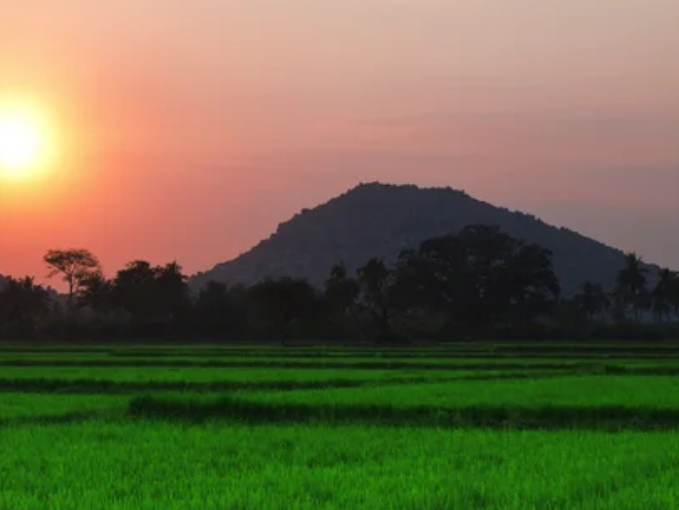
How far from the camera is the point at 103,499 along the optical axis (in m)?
9.37

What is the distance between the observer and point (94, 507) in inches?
349

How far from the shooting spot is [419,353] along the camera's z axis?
56.2 metres

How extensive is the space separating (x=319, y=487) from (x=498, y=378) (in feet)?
74.9

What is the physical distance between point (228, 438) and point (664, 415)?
31.7 feet

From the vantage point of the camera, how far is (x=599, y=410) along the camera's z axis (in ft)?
66.8

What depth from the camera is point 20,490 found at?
32.4 ft

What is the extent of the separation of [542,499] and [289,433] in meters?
7.03

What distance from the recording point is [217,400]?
21432 millimetres

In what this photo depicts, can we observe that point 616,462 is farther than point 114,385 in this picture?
No

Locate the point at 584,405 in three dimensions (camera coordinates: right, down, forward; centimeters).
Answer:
(510, 313, 2058)

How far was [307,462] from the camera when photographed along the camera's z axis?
41.0ft

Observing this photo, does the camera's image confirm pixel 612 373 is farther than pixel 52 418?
Yes

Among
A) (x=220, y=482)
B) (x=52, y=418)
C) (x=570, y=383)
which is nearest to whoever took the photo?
(x=220, y=482)

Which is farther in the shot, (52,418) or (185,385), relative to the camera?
(185,385)

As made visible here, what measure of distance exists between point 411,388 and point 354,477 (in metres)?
14.9

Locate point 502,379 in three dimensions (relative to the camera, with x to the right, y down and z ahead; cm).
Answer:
(507, 390, 3064)

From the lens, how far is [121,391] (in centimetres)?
2813

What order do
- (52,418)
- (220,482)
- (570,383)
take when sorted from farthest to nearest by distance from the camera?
(570,383)
(52,418)
(220,482)

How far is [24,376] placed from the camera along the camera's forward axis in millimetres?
32402

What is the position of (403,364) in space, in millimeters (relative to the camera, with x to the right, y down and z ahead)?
(2663, 4620, 40946)

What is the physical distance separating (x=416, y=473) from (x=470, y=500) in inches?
68.5

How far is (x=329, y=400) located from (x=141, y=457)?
9.36 m
